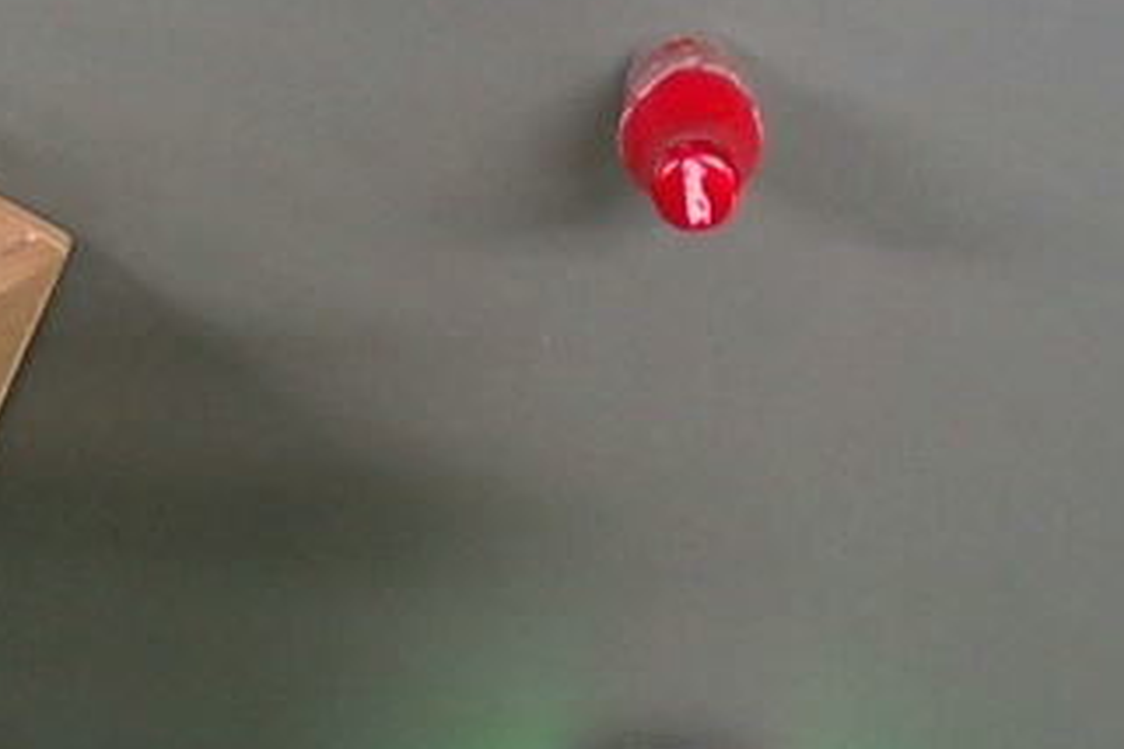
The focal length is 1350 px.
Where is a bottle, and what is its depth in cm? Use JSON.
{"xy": [691, 134], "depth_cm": 43.4}
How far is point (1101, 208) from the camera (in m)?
0.606
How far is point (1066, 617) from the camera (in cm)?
67.8
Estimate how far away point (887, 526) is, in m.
0.663
